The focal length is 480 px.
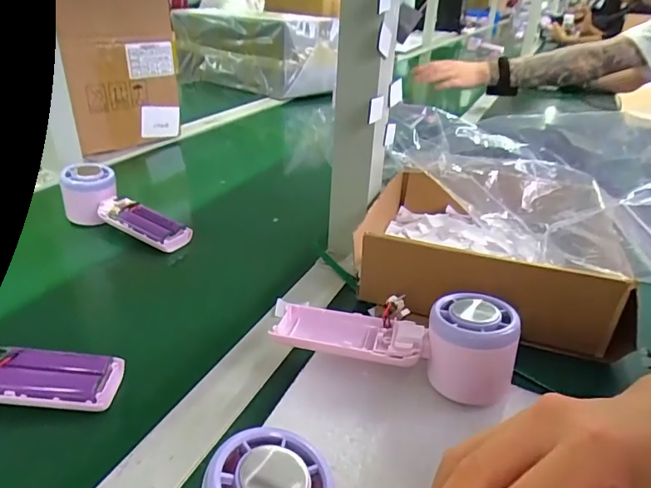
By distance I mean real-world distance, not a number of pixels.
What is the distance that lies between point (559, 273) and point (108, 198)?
45.6 cm

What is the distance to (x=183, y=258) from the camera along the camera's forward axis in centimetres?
69.3

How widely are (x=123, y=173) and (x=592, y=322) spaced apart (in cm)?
69.7

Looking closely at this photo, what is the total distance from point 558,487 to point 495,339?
11.7cm

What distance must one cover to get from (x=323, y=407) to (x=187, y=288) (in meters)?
0.46

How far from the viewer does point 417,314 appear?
40.6 cm

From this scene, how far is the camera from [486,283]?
14.47 inches

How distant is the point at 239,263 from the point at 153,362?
0.782 ft

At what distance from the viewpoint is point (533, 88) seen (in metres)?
1.11

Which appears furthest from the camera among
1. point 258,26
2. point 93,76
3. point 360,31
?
point 258,26

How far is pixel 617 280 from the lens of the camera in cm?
33.7

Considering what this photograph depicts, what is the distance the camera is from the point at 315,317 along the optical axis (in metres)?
0.37

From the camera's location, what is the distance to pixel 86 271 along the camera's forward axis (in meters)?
0.70

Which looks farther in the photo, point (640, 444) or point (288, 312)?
point (288, 312)

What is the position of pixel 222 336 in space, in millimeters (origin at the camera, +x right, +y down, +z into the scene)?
(-163, 146, 753)

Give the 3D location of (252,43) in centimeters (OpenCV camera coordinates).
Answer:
(-17.4, -47.6, 113.0)

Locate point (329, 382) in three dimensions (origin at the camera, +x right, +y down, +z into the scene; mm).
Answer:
(3, 95, 328)

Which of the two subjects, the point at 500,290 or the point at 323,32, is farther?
the point at 323,32

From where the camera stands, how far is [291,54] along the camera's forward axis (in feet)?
3.49

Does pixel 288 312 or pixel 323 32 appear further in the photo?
pixel 323 32

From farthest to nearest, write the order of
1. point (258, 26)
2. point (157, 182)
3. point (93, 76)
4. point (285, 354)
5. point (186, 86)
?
point (186, 86) > point (258, 26) > point (157, 182) > point (93, 76) > point (285, 354)

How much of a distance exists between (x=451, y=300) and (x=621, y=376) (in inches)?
6.74

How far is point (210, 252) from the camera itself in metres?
0.68
